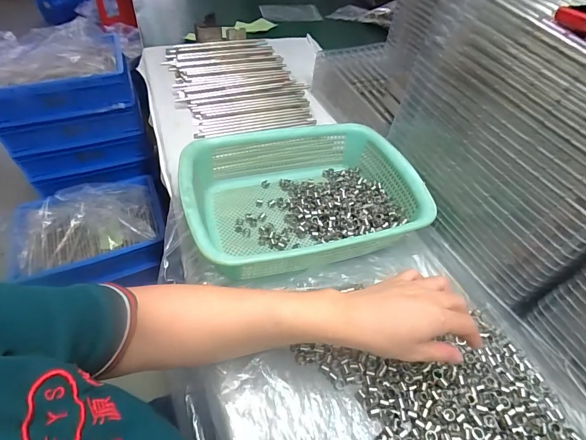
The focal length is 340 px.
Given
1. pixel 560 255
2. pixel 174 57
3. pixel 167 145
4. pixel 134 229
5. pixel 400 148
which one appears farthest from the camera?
pixel 134 229

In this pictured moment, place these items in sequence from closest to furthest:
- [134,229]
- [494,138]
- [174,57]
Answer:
[494,138], [174,57], [134,229]

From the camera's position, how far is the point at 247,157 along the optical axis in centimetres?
51.4

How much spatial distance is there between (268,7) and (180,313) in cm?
104.4

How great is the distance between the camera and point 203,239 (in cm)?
36.5

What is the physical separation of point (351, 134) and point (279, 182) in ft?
0.442

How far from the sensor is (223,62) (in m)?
0.741

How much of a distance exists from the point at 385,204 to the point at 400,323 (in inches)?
8.86

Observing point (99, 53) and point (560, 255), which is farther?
point (99, 53)

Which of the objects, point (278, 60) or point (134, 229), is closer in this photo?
point (278, 60)

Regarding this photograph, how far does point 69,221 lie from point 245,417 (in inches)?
37.21

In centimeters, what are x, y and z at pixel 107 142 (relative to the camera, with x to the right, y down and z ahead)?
(-61.2, -25.4, 113.6)

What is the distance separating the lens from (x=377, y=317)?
29.7 centimetres

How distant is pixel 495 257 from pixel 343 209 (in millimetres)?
190

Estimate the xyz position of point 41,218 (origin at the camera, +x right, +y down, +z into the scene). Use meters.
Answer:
(-0.704, -0.005, 0.962)

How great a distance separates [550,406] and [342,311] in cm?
23.9

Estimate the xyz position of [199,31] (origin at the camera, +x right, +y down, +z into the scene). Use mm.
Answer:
(-212, -425, 778)

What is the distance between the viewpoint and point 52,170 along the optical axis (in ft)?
3.704

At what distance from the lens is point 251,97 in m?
0.682

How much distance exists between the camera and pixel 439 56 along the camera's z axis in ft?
1.310

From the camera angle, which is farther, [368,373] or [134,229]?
[134,229]

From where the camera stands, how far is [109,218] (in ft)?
3.265

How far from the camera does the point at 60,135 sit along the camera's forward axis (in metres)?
1.068
